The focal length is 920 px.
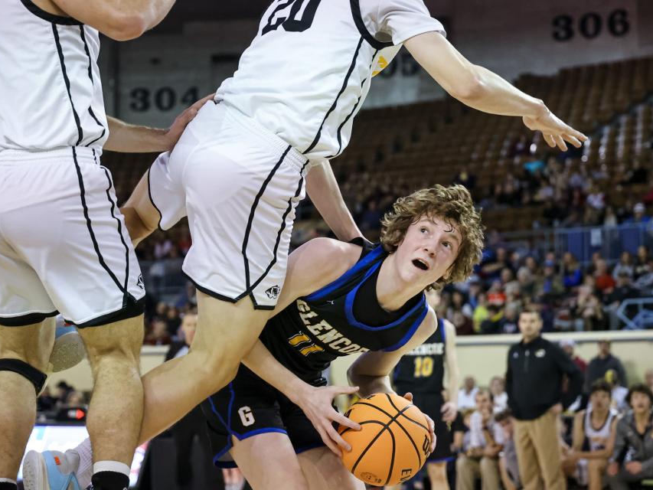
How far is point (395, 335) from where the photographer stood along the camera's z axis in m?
4.31

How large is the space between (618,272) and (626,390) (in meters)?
3.07

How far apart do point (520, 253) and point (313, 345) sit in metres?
11.4

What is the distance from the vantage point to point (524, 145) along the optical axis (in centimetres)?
2066

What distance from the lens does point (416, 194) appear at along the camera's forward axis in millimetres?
4365

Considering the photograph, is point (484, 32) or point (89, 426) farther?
point (484, 32)

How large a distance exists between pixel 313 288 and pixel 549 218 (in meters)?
13.5

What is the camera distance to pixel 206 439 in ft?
27.6

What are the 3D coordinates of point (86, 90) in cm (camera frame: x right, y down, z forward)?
(-94, -60, 357)

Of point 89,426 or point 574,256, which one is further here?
point 574,256

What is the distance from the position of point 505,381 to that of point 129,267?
7441mm

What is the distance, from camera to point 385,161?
23131mm

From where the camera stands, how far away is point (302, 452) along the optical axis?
4.43m

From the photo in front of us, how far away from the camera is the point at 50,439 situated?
7.23 meters

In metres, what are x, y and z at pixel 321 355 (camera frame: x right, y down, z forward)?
(-0.02, 0.53, 4.41)

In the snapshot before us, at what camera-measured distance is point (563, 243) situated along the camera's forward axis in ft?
48.0

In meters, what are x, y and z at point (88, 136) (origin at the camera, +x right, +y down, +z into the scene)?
(-0.93, -0.42, 3.57)

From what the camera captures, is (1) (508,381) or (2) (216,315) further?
(1) (508,381)

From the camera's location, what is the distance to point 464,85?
3.64 metres

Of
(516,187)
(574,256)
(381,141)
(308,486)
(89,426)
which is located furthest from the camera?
(381,141)

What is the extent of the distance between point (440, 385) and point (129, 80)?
20.6m

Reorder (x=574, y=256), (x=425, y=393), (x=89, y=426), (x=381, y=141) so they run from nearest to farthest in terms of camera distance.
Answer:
(x=89, y=426) < (x=425, y=393) < (x=574, y=256) < (x=381, y=141)

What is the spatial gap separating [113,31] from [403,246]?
1.56 m
